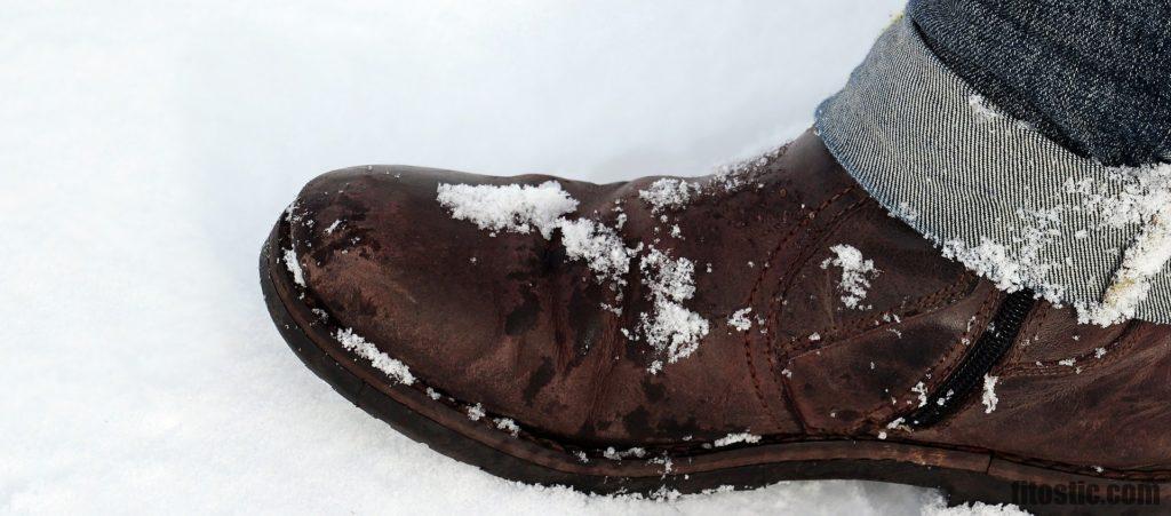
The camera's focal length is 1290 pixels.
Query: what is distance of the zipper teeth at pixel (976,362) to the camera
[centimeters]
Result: Close to 39 cm.
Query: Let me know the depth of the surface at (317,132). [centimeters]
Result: 55 cm.
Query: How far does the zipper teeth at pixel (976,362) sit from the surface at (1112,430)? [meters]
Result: roughly 0.05 m
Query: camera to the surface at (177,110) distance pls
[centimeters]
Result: Its depth is about 55 cm.
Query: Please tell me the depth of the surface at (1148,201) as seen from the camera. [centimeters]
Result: 36 cm or so.
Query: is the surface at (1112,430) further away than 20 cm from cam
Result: Yes.
